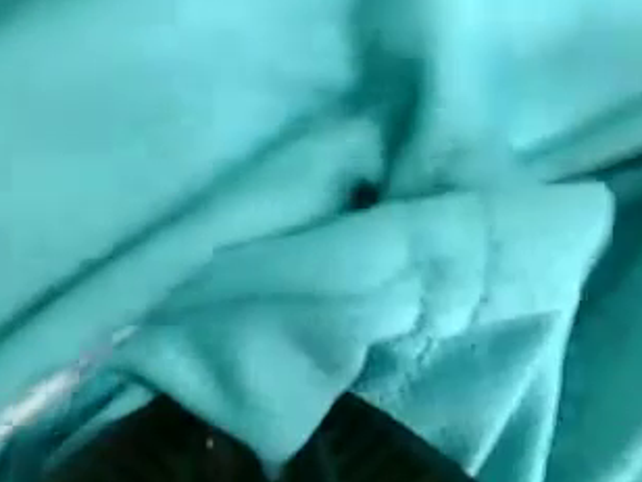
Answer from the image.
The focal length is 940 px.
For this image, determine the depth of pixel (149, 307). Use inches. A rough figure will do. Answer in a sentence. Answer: It's 5 in away.
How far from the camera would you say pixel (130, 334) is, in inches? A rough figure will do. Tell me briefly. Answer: Roughly 5 in from the viewpoint.
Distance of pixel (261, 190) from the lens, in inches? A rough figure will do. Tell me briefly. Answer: Close to 5 in.
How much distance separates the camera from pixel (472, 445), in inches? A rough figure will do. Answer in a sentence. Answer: I'd estimate 5 in.
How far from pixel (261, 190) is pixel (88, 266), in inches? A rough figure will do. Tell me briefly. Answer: Somewhere around 1 in.
